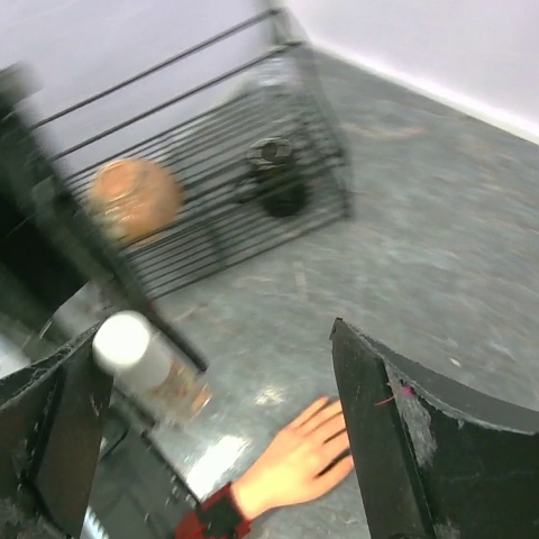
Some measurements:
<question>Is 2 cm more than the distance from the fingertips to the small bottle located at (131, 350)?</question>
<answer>no</answer>
